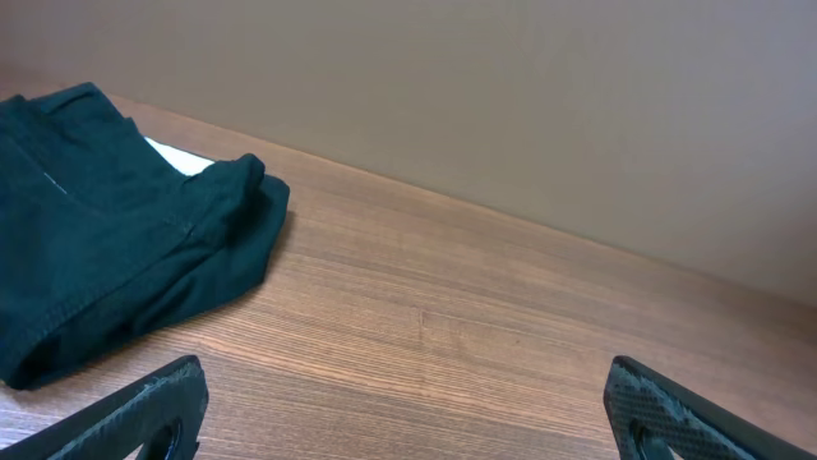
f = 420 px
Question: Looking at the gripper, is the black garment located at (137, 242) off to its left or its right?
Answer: Left

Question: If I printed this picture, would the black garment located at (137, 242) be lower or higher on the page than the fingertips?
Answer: Higher

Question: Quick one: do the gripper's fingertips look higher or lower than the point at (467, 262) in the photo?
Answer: Lower

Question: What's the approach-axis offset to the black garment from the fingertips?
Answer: Approximately 18.5 centimetres

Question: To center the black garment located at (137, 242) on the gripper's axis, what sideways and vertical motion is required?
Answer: 19.2 centimetres to the left, then 6.2 centimetres down

